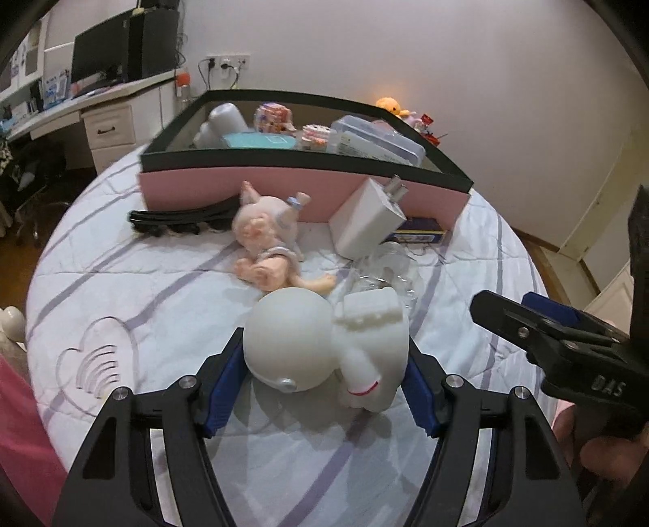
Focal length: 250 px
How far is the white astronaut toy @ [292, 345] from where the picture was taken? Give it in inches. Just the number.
3.4
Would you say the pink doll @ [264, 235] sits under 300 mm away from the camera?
yes
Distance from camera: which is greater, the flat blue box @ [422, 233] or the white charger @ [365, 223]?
flat blue box
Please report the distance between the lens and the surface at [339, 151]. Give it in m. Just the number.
0.224
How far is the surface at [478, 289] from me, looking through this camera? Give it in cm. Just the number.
18.2
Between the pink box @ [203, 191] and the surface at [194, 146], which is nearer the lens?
pink box @ [203, 191]
